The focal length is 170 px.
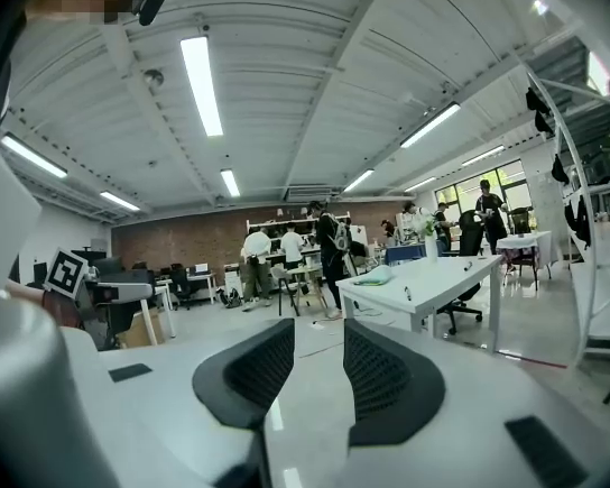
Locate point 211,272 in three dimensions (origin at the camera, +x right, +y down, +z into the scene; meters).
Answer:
(-2.552, 0.772, 4.341)

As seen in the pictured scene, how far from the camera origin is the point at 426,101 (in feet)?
5.62

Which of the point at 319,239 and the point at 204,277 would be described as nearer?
the point at 319,239

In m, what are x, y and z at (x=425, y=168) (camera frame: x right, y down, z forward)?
(3.417, -2.138, 3.915)

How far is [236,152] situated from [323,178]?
8.115 ft

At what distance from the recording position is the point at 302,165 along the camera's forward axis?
359.4 centimetres

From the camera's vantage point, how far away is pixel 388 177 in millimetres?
4659

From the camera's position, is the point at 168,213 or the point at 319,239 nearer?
the point at 319,239

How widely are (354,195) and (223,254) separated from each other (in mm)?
4309

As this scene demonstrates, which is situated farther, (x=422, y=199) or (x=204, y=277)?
(x=422, y=199)

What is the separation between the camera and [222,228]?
4665 millimetres

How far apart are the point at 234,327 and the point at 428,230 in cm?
276.0

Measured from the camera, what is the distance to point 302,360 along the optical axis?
54.95 inches

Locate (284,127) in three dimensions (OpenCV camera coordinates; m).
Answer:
(-0.346, -1.806, 2.316)

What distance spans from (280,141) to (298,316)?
290.3cm

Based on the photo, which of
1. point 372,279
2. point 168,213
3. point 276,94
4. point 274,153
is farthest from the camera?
point 168,213

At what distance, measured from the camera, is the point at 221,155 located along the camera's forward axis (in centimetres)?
273.1

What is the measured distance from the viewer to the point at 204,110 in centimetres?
128.5

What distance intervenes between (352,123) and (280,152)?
1397mm

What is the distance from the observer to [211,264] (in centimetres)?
450.1

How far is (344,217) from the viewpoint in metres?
5.06

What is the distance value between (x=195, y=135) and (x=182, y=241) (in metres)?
3.41

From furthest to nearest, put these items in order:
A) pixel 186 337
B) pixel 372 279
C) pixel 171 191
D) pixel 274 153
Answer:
pixel 171 191, pixel 274 153, pixel 186 337, pixel 372 279
